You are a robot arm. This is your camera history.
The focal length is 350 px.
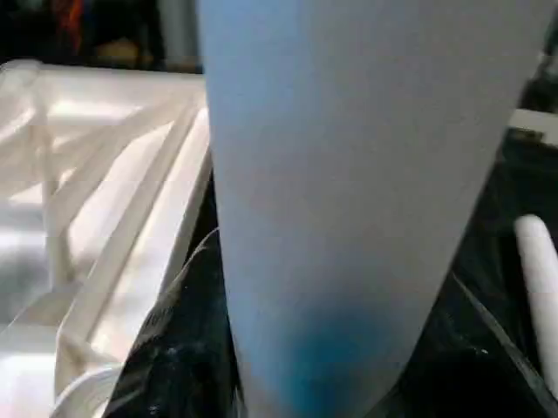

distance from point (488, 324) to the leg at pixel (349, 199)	4 centimetres.
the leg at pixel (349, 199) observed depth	5 centimetres.
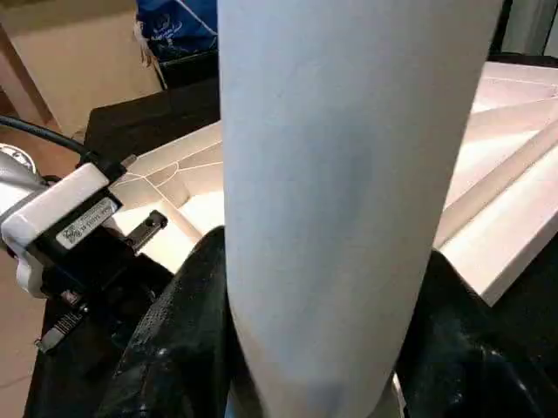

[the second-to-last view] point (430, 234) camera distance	5 centimetres.
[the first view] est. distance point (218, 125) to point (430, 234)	4 centimetres.
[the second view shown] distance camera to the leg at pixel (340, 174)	5 centimetres.
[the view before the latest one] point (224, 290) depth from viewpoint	7 centimetres.
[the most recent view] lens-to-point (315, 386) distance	7 centimetres.
